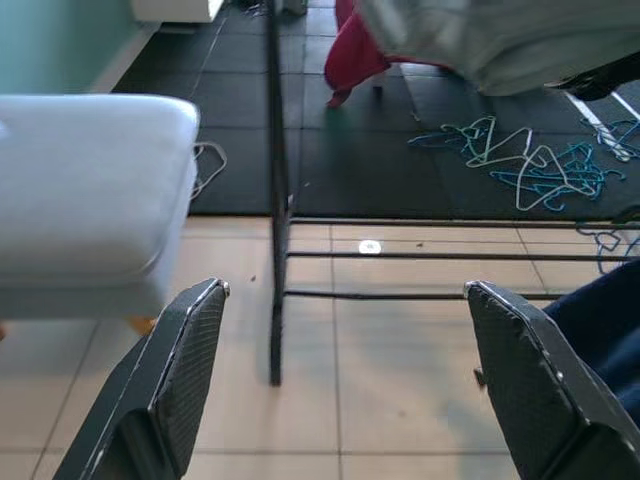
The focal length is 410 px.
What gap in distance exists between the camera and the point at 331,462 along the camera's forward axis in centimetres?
73.0

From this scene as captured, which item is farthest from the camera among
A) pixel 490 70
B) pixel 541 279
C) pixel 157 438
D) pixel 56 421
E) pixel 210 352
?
pixel 541 279

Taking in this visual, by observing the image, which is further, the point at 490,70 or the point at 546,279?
the point at 546,279

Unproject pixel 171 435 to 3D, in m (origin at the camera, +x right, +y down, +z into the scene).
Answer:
(-0.027, 0.035, 0.071)

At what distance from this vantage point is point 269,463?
723 mm

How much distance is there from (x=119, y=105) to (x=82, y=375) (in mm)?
564

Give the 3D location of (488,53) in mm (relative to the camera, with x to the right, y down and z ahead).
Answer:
(158, -177, 388)

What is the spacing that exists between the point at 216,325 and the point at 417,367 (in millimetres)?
825

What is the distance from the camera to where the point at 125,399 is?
6.6cm

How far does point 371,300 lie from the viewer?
96.1 cm

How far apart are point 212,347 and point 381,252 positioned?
98.2 cm

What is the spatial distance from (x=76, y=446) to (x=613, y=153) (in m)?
1.75

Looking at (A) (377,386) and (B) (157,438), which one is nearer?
(B) (157,438)

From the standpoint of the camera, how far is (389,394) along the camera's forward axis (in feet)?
2.67

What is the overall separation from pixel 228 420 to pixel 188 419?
76.9 cm

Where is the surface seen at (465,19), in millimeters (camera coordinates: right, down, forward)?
(137, -211, 390)

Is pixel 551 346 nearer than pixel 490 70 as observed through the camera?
Yes

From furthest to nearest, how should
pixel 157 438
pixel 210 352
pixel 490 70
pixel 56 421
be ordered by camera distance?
1. pixel 56 421
2. pixel 490 70
3. pixel 210 352
4. pixel 157 438

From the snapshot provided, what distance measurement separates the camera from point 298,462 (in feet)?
2.38

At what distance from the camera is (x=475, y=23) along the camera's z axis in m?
0.39

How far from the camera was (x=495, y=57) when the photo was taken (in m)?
0.39

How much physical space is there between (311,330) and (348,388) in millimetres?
149

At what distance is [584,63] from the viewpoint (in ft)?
1.20
